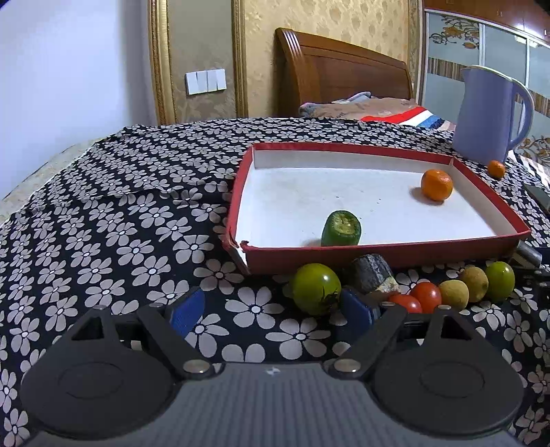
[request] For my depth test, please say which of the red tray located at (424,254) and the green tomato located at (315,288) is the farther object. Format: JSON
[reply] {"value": "red tray"}
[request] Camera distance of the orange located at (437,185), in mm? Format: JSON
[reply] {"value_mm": 261}
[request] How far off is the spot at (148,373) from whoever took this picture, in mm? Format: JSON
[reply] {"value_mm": 52}
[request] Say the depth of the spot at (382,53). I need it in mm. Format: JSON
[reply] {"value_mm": 1681}
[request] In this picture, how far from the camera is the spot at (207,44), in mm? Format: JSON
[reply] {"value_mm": 789}
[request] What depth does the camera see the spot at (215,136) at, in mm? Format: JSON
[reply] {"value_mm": 489}
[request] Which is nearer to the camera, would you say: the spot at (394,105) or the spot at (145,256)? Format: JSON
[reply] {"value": "spot at (145,256)"}
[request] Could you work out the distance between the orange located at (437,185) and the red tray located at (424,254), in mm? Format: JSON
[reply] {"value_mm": 133}
